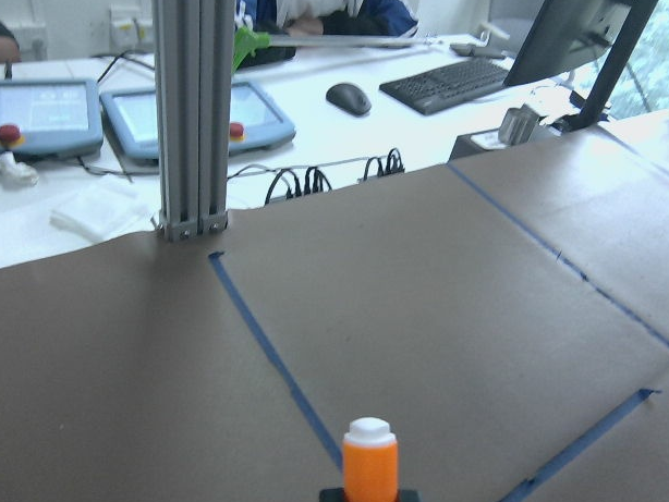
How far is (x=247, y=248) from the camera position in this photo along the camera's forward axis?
55.4cm

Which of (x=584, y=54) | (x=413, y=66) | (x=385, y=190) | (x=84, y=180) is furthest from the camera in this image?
(x=413, y=66)

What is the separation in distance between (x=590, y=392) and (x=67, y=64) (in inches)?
41.98

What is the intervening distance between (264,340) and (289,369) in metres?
0.038

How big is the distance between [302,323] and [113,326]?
0.169 m

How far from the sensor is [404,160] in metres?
0.959

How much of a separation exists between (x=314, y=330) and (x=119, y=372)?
0.173 metres

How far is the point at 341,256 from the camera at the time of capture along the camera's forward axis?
1.878 ft

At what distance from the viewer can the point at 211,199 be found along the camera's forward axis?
52.8cm

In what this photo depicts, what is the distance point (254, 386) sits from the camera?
42.9 cm

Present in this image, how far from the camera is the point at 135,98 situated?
2.959ft

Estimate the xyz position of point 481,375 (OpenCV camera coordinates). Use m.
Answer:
(0.139, 0.118, 0.479)

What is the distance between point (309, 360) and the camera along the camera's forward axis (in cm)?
45.8

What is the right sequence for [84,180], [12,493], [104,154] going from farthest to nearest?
[104,154] → [84,180] → [12,493]

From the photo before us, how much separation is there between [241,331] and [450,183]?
15.99 inches

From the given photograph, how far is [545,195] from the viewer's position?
756 mm

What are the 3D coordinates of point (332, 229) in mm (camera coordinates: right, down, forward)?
(-2, -26, 607)

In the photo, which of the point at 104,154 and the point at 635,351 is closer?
the point at 635,351

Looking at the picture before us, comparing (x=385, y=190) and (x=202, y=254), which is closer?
(x=202, y=254)

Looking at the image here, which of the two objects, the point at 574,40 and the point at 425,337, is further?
the point at 574,40

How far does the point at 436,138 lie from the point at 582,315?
57.4cm

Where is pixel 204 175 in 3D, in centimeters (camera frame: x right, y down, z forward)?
(-12.9, -7.5, 50.3)

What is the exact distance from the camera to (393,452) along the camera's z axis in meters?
0.152
